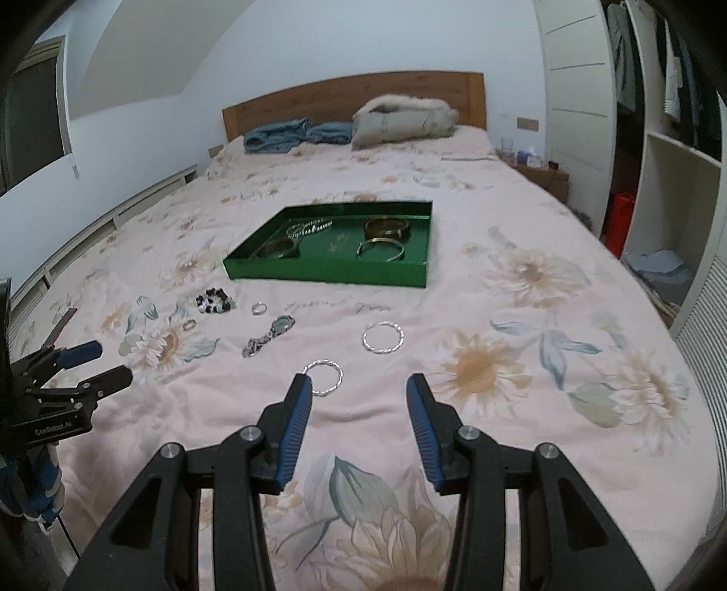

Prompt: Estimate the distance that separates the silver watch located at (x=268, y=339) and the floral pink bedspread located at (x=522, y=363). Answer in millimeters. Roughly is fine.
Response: 255

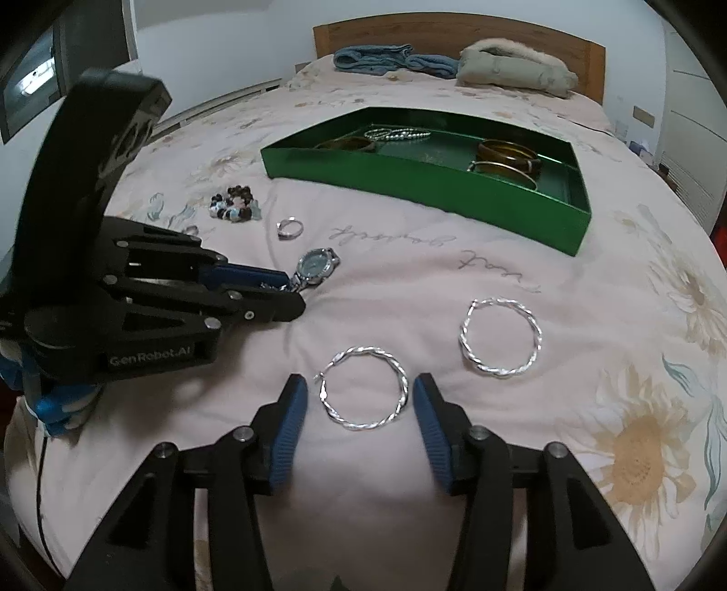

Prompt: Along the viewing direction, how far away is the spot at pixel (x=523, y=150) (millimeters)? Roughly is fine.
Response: 245

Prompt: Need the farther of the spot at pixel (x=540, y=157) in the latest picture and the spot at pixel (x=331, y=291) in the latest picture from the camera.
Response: spot at pixel (x=540, y=157) in the latest picture

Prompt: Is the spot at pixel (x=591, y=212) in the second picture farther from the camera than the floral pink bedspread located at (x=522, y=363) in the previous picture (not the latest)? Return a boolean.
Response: false

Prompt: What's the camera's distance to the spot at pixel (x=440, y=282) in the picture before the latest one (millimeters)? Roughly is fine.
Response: 325

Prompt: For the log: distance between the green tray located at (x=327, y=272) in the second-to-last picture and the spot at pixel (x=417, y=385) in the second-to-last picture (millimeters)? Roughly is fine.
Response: 262

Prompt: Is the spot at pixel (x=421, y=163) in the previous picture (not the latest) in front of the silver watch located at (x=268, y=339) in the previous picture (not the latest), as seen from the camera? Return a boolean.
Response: false

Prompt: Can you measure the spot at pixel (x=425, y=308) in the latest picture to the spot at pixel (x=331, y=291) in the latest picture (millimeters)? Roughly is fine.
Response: 49

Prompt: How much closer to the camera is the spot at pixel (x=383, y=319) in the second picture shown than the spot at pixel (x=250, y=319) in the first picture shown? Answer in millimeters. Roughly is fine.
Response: 190

